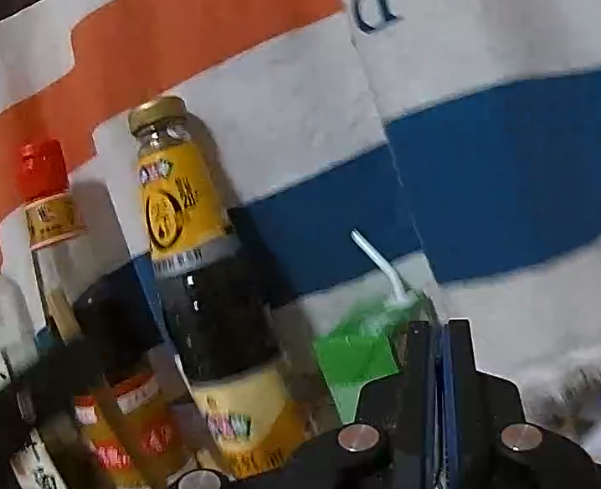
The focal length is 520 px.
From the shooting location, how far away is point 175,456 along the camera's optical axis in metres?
0.314

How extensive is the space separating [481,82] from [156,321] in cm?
24.7

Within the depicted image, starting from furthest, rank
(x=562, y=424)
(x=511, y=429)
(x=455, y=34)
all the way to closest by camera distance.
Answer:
1. (x=562, y=424)
2. (x=455, y=34)
3. (x=511, y=429)

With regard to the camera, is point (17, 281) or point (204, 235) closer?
point (204, 235)

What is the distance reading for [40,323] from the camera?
0.338 meters

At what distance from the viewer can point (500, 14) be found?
0.513 feet

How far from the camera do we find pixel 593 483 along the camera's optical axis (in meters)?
0.060

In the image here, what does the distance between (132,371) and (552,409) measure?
10.08 inches

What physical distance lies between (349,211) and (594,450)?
185 millimetres

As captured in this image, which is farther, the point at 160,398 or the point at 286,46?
the point at 160,398

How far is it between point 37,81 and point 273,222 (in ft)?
0.700

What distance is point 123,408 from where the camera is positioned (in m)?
0.299

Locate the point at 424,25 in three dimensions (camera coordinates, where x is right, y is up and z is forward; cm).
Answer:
(4.0, 7.5, 16.1)

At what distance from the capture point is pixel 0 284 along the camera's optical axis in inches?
13.19

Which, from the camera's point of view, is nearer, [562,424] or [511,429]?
[511,429]

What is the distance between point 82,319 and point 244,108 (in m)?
0.163

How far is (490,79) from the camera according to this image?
156mm

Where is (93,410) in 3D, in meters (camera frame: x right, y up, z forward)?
(-0.135, -0.103, 0.295)

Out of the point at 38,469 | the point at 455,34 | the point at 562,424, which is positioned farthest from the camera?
the point at 38,469

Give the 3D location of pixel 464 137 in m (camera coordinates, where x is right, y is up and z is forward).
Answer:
(0.055, 0.036, 0.164)

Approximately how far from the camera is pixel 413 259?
10.97 inches

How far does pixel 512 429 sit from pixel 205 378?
0.678ft

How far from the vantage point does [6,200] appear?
32.6 cm
